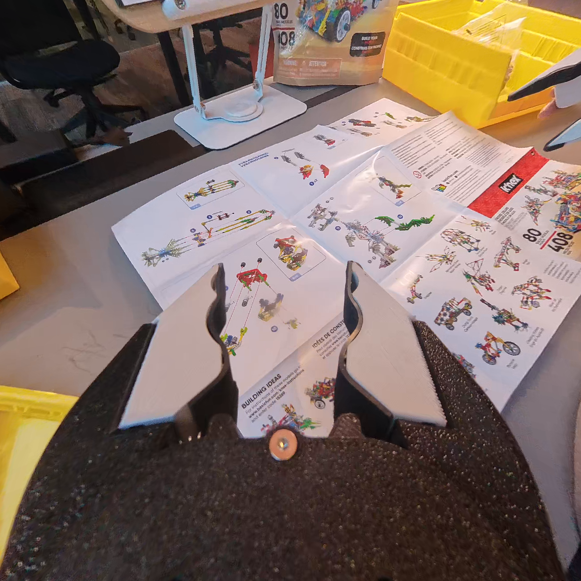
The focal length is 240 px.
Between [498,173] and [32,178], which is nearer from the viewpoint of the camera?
[498,173]

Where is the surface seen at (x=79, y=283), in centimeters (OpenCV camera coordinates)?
(-24.4, -0.9, 28.2)

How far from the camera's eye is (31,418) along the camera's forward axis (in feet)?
0.682

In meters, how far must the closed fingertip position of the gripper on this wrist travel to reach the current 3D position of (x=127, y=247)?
0.246

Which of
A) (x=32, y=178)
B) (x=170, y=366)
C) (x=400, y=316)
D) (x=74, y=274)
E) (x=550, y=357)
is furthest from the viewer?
(x=32, y=178)

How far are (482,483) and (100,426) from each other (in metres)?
0.086

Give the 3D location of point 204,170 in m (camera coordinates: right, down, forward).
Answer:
(-0.137, -0.191, 0.387)

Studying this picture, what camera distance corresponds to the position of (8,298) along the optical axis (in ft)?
0.893

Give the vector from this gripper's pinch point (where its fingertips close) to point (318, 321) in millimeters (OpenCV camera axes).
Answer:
(29, 46, 93)

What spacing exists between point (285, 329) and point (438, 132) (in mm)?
418

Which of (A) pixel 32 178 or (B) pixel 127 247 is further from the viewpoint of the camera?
(A) pixel 32 178

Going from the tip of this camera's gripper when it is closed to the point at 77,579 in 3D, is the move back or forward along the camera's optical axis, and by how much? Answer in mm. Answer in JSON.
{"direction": "back", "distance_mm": 116}

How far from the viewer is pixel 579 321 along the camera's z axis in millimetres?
240

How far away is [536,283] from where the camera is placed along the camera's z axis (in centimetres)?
26.1

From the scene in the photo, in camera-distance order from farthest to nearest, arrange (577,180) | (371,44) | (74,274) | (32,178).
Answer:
(371,44), (32,178), (577,180), (74,274)

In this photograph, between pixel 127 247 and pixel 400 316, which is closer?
pixel 400 316

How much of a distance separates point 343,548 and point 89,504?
4.7 cm

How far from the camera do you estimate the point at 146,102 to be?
6.677 ft

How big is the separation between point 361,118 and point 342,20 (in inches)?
7.06

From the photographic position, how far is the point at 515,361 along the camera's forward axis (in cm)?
21.8

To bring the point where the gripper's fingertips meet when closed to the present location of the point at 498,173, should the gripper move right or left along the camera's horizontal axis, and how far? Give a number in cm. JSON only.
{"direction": "right", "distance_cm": 30.3}

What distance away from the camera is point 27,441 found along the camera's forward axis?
0.653 ft

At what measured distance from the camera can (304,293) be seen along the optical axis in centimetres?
26.4

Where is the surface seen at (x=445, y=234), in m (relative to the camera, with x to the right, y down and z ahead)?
(0.192, -0.069, 0.301)

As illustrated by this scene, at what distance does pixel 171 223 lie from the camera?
315mm

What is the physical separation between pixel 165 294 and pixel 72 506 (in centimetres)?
23.5

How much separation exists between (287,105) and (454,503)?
0.603 meters
